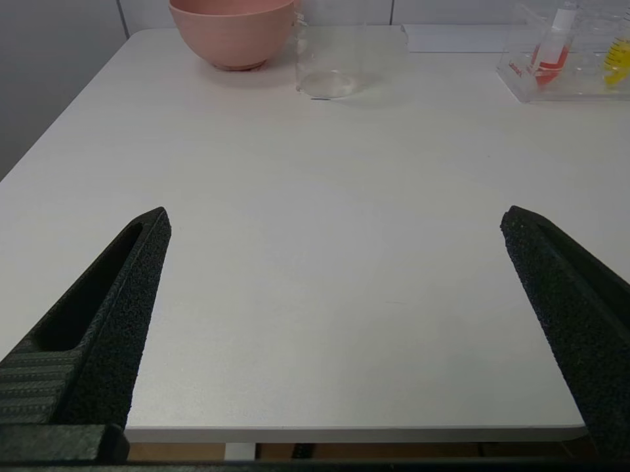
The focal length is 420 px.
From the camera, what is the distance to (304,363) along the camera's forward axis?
23.6 centimetres

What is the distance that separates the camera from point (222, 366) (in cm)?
23.5

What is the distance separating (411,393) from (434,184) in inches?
7.12

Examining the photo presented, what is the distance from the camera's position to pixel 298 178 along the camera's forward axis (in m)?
0.353

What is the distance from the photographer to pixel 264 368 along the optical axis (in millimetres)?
233

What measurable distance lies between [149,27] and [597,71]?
59.7 cm

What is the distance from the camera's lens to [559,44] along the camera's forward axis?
1.390 ft

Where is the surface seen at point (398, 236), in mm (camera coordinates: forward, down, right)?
(305, 1, 60)

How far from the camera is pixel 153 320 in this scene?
10.04 inches

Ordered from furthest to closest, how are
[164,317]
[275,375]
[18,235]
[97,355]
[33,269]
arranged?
1. [18,235]
2. [33,269]
3. [164,317]
4. [275,375]
5. [97,355]

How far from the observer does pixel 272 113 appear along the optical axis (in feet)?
1.402

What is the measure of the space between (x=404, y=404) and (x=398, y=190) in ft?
0.572

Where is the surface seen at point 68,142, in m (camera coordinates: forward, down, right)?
(0.393, -0.089, -0.234)

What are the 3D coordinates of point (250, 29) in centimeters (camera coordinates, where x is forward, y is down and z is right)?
(45.4, -22.4, -7.0)

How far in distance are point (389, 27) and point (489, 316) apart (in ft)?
1.543

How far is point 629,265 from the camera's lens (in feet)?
0.936

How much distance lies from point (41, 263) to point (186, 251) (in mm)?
101

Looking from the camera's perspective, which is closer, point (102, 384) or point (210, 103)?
point (102, 384)

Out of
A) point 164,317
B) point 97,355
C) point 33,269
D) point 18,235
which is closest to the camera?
point 97,355

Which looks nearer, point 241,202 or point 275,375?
point 275,375

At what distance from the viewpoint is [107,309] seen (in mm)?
81

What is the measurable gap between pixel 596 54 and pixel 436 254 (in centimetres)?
32.9

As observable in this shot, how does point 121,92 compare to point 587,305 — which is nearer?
point 587,305
